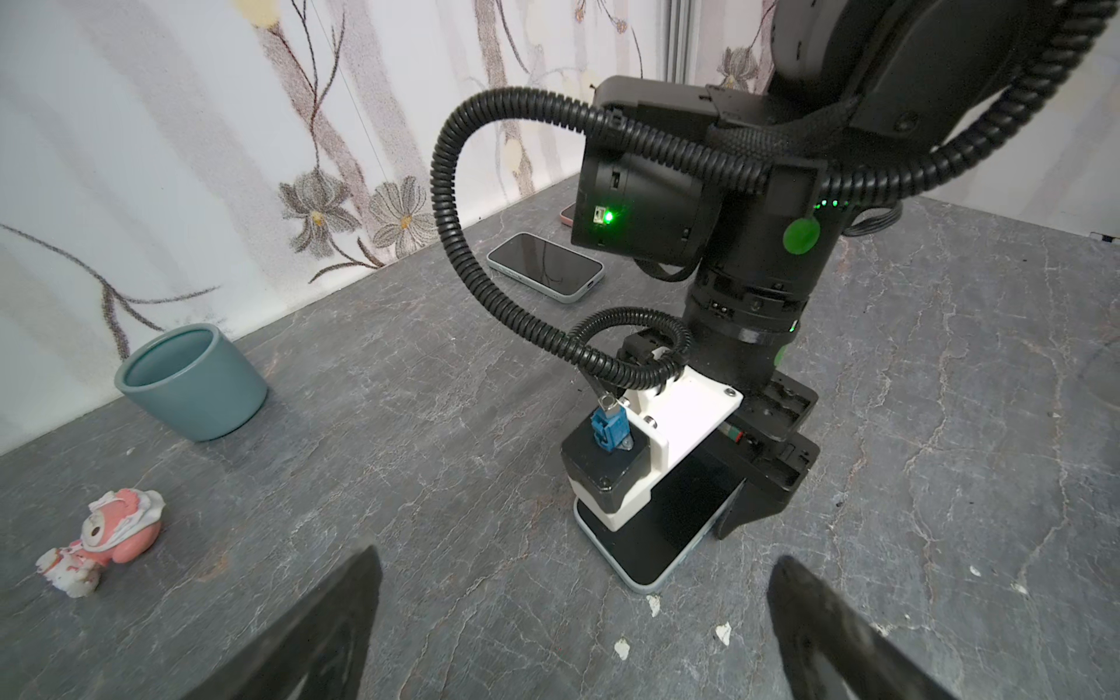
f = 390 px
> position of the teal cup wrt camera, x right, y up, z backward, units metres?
-0.314, -0.025, -0.318
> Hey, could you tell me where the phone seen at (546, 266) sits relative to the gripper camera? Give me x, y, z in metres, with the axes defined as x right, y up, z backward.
-0.033, 0.091, -0.484
